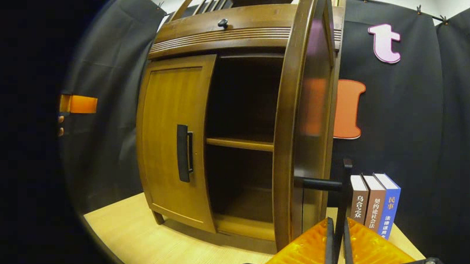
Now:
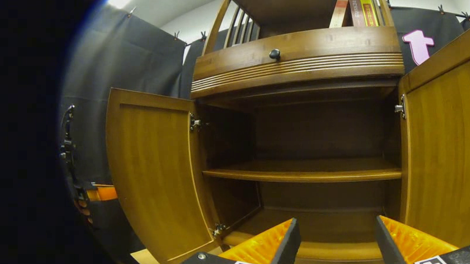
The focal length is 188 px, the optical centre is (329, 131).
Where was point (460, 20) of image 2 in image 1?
[436, 22]
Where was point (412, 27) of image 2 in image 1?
[381, 21]
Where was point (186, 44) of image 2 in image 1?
[165, 14]
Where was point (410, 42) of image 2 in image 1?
[375, 34]
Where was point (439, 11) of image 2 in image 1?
[416, 11]
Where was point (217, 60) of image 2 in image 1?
[178, 26]
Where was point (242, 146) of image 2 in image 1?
hidden
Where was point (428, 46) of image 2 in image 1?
[393, 40]
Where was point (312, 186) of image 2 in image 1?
[248, 162]
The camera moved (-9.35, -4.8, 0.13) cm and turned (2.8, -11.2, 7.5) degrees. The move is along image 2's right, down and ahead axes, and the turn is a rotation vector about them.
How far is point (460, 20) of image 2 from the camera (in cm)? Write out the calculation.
Match in image 1: (436, 22)
Lens distortion: too large to triangulate
Estimated depth ≈ 84.5 cm
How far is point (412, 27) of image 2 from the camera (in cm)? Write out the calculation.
Match in image 1: (381, 21)
Lens distortion: too large to triangulate
Estimated depth ≈ 88.8 cm
